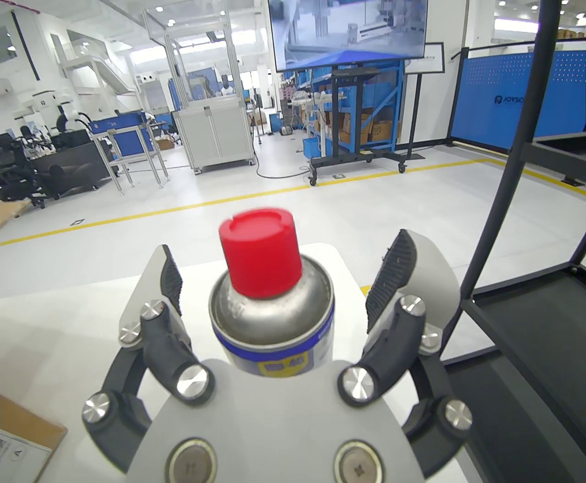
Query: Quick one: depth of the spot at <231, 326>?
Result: 0.09 m
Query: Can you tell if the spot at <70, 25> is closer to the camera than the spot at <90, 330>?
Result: Nope
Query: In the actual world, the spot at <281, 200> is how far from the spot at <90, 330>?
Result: 1.92 m
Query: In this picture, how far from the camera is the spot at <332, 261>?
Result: 0.33 m
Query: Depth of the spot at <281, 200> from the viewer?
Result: 2.13 m
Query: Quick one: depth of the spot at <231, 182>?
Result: 2.73 m
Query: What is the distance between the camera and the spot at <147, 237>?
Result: 1.80 m
